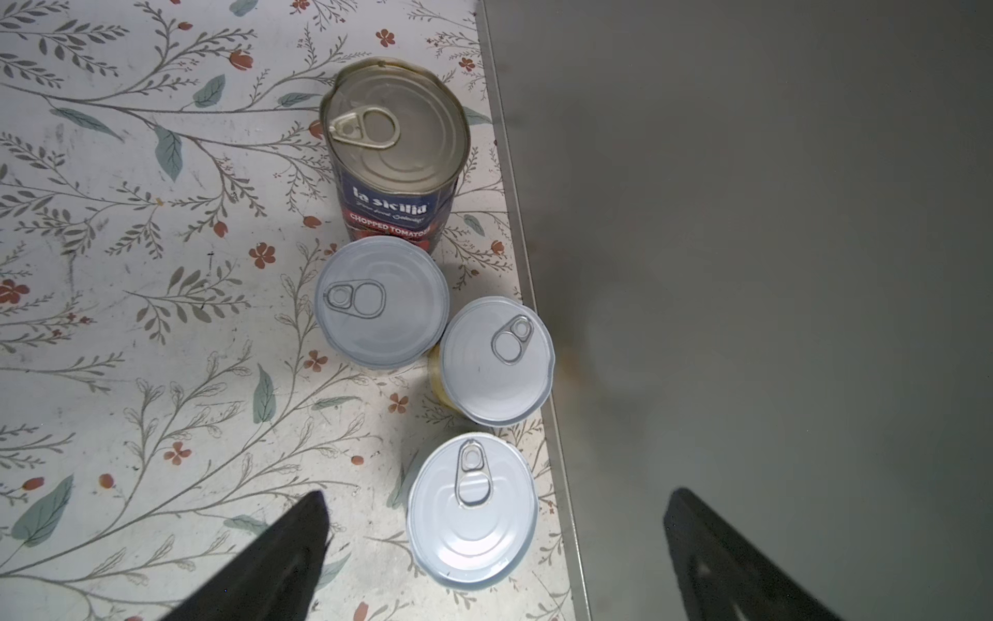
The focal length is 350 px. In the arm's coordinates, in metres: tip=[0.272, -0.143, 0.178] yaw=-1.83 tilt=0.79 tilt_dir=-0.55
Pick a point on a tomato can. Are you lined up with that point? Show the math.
Tomato can: at (394, 161)
Going straight down, the gripper lands at: (439, 464)
Error right in the image: about -0.035 m
Error up in the image: about 0.140 m
Image right, in the arm's axes = (cos(yaw), sin(yaw)) = (cos(-1.83), sin(-1.83)) = (-0.256, -0.967)
Image up, in the arm's axes = (-sin(yaw), cos(yaw)) = (0.967, -0.256)
Move = error right * image right + error up * image up = -0.035 * (-0.256, -0.967) + 0.140 * (0.967, -0.256) = (0.144, -0.002) m
New position = tip + move = (0.272, -0.143) + (0.144, -0.002) = (0.416, -0.145) m
Distance to move = sqrt(0.144^2 + (-0.002)^2) = 0.144 m
Lined up (within 0.02 m)? 0.144 >= 0.02, so no
